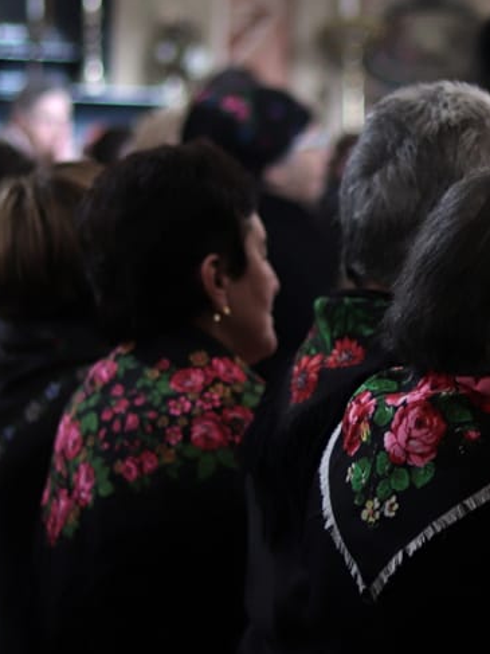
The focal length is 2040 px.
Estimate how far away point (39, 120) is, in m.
6.91
